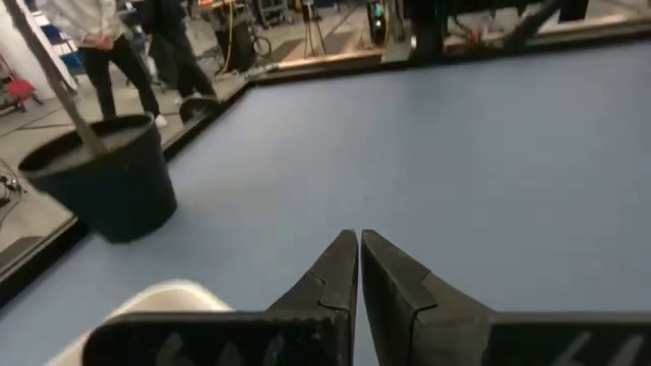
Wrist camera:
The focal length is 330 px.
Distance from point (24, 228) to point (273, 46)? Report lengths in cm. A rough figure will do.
388 cm
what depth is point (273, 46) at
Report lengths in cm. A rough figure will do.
501 cm
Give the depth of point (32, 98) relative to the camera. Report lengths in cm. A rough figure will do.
512 cm
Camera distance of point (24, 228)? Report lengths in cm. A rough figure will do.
226 cm
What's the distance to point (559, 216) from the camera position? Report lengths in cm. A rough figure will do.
25 cm
